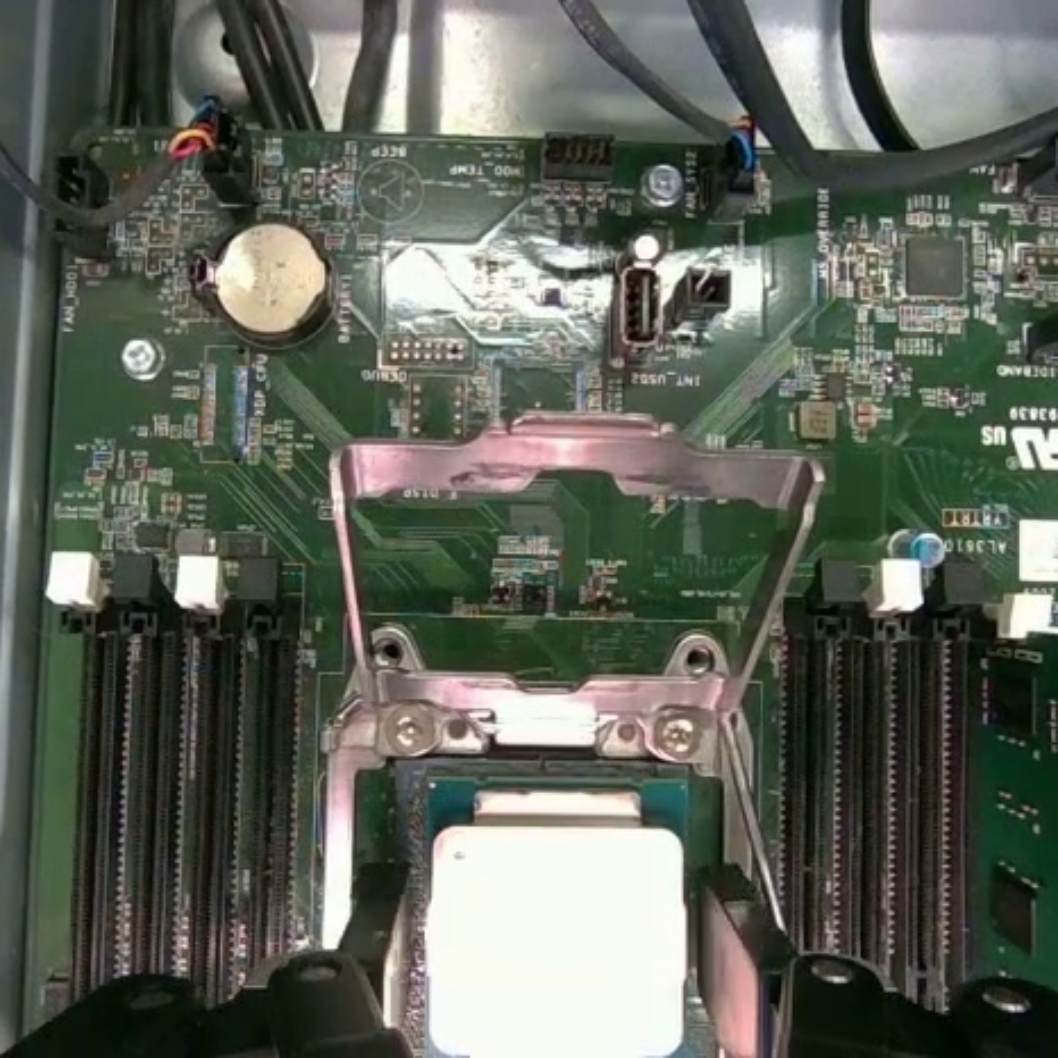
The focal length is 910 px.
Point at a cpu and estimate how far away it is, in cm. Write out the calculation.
Location: (557, 934)
Opposite edges: (425, 924), (686, 924)
Size in the image = 686 - 425 = 261 px
True size ≈ 4.2 cm
Distance = focal length · true size / size in the image = 910 · 4.2 / 261 = 14.6 cm
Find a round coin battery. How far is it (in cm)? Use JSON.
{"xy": [273, 278], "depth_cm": 16.0}
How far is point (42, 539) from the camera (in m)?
0.16
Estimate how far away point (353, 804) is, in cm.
15.8
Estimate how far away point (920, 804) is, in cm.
15.9
